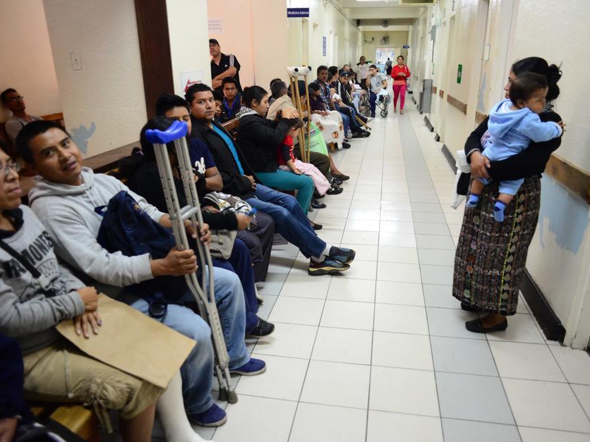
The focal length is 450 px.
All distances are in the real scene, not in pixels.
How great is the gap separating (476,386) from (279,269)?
1.73 meters

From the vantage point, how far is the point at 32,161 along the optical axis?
1766 millimetres

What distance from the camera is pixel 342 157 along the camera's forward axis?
7.54 m

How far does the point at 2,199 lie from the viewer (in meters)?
1.46

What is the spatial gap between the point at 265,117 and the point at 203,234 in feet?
7.96

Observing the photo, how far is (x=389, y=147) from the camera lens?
8190 millimetres

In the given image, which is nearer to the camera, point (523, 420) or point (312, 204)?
point (523, 420)

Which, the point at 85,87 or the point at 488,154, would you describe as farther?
the point at 85,87

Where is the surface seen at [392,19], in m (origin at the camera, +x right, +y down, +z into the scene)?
(4.86, -10.09, 22.64)

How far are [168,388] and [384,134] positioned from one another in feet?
27.9

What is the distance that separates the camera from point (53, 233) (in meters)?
1.74

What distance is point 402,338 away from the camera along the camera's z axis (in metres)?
2.65

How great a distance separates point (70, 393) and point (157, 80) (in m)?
2.60

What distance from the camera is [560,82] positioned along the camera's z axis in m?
2.74

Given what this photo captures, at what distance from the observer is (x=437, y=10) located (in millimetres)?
10367

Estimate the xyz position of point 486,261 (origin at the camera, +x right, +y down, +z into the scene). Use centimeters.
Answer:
(107, 22, 252)

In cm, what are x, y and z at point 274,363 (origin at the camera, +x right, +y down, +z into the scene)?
(-11, 77, 246)

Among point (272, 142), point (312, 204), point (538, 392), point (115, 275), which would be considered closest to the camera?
point (115, 275)

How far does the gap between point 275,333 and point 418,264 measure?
4.67 feet

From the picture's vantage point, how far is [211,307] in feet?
6.54

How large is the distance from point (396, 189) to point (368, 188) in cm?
34

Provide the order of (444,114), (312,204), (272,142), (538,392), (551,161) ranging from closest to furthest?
(538,392)
(551,161)
(272,142)
(312,204)
(444,114)
